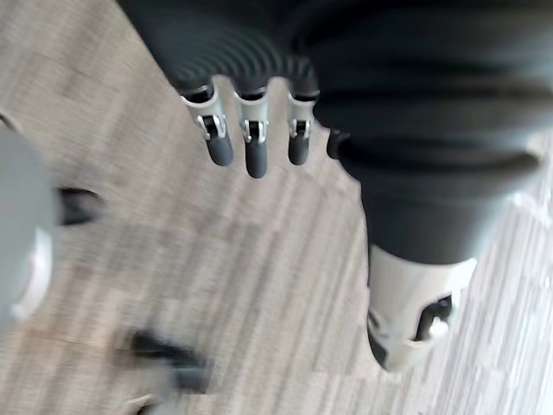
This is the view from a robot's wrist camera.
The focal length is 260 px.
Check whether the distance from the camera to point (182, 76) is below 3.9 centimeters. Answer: no
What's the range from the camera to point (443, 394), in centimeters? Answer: 97.4 centimeters
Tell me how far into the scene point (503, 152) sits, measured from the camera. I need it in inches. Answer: 2.0 inches
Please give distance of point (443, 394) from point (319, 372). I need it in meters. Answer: 0.576 meters
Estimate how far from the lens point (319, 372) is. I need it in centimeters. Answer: 76.2 centimeters
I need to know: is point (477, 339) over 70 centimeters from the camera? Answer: yes
